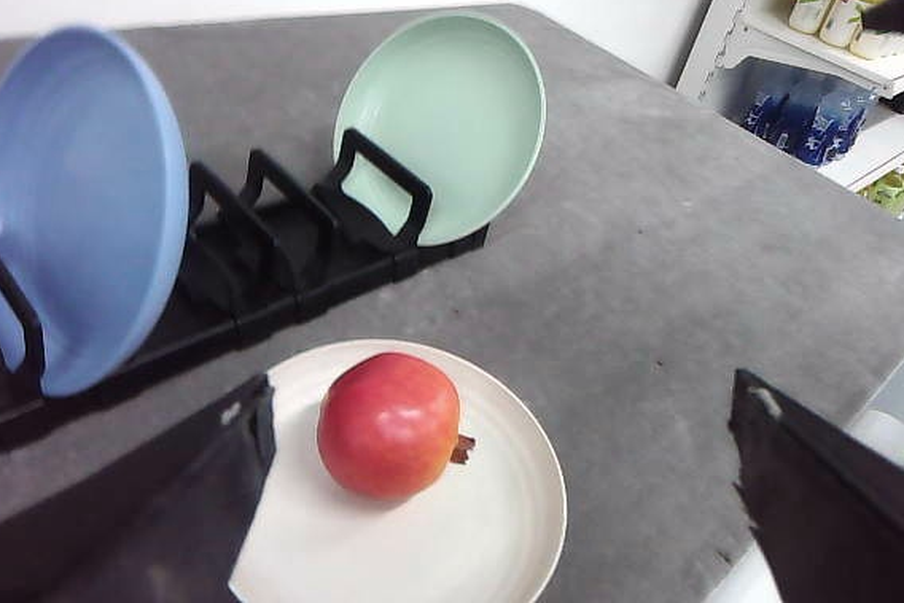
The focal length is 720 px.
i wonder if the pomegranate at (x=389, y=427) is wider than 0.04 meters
yes
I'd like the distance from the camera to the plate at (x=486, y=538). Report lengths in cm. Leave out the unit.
42.0
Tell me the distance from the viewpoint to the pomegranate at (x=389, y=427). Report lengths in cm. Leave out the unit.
38.0
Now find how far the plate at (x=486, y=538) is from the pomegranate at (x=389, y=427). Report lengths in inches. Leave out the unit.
3.9
